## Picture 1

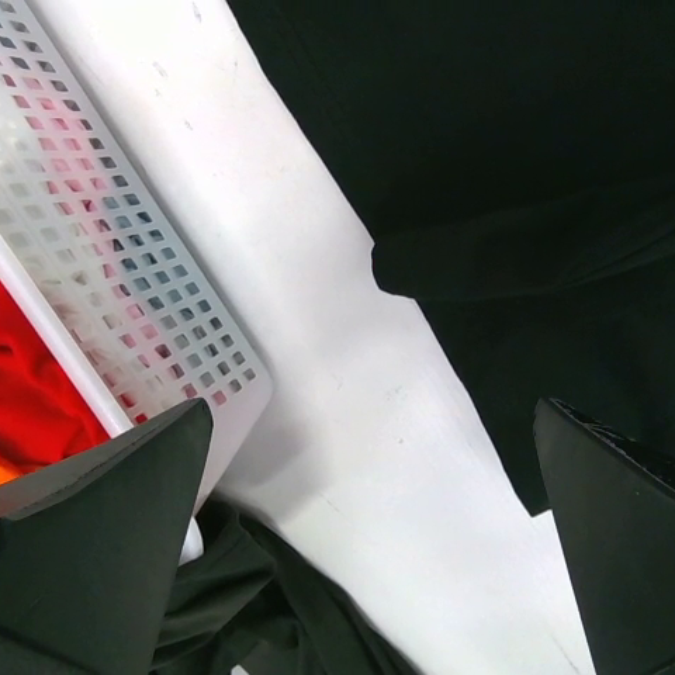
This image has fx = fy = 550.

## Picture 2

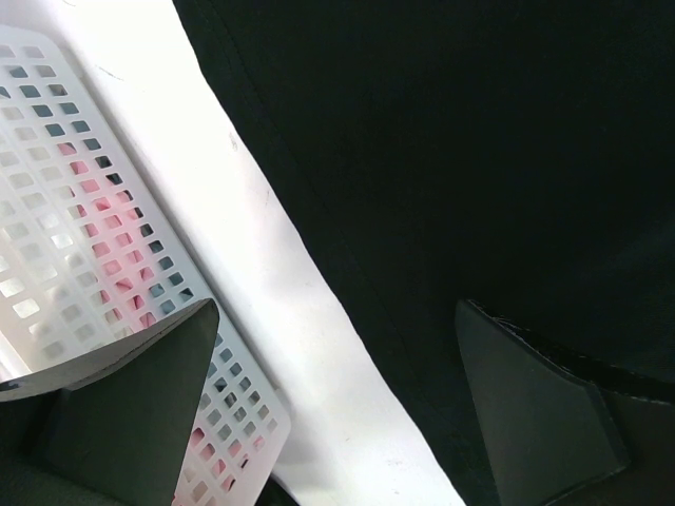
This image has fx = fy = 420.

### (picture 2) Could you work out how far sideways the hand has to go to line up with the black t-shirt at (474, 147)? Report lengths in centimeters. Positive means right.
4.1

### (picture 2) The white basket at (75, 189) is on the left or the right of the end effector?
left

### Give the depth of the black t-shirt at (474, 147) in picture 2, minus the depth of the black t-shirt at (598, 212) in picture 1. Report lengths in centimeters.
-5.7

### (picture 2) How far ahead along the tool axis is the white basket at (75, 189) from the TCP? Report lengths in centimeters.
7.3

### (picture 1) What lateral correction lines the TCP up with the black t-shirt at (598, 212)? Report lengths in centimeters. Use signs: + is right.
7.4

